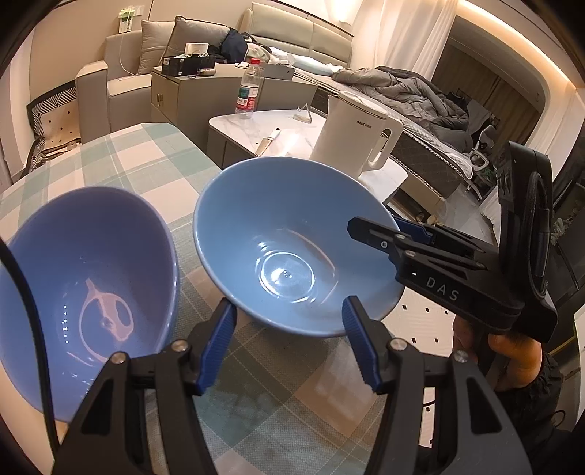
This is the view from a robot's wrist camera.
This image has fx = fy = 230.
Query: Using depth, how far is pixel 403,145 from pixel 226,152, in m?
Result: 1.091 m
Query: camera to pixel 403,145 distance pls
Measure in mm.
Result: 1164 mm
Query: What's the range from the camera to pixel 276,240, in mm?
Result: 219 mm
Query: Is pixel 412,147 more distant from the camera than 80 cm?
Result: yes
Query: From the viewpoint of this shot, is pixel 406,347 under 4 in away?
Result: yes
